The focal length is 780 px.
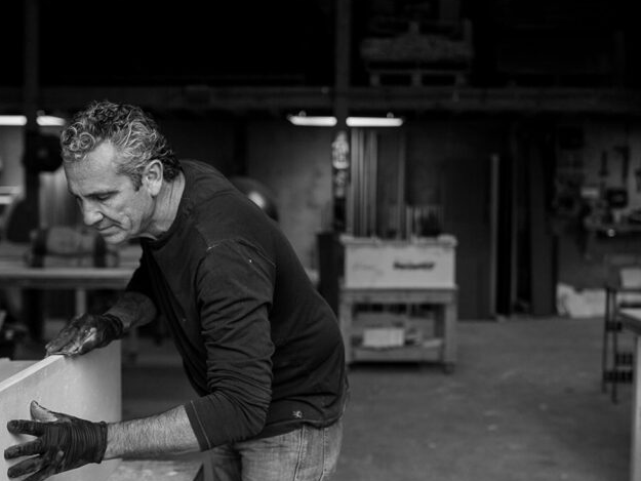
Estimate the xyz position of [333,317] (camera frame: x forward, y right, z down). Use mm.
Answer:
(2167, 37, 215)

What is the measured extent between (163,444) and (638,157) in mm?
9866

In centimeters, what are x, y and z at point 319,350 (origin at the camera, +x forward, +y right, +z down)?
(204, 0, 29)

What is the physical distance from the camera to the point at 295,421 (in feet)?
6.64

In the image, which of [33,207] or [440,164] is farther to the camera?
[440,164]

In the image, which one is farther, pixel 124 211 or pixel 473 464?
pixel 473 464

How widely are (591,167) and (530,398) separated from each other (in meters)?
5.24

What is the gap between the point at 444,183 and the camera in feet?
33.9

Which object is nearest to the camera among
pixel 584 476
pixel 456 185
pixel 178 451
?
pixel 178 451

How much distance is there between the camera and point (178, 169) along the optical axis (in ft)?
6.44

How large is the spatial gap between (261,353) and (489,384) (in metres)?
5.04

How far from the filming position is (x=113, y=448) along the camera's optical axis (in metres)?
1.74

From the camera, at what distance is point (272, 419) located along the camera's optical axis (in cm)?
202

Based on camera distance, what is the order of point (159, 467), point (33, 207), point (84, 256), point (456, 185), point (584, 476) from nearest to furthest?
point (159, 467) → point (584, 476) → point (84, 256) → point (33, 207) → point (456, 185)

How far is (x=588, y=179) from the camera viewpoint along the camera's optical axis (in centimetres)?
1028

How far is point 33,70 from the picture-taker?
7.82m

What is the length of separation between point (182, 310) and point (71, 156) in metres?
0.47

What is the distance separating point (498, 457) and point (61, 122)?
7525 millimetres

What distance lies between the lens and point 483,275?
993 cm

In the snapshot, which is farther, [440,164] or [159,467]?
[440,164]

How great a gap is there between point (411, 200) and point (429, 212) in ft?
1.53

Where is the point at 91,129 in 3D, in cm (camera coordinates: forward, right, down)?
(182, -53, -26)

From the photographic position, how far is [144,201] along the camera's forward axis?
1872 millimetres
